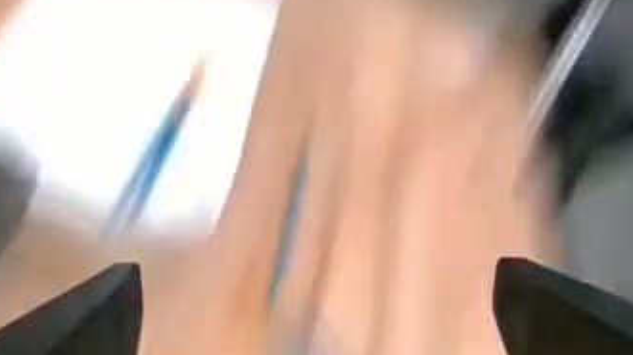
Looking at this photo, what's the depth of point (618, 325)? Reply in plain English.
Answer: Along the camera's viewing axis, point (618, 325) is 8 cm out.
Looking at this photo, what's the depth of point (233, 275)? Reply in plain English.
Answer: Along the camera's viewing axis, point (233, 275) is 39 cm out.
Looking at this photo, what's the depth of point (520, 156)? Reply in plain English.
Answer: Along the camera's viewing axis, point (520, 156) is 65 cm out.
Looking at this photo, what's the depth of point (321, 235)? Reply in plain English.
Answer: Along the camera's viewing axis, point (321, 235) is 44 cm out.
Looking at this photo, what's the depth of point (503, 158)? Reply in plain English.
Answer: Along the camera's viewing axis, point (503, 158) is 63 cm out.
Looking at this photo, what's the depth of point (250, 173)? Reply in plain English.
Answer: Along the camera's viewing axis, point (250, 173) is 44 cm out.
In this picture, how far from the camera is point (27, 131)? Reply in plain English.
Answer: From the lens, point (27, 131) is about 27 cm away.
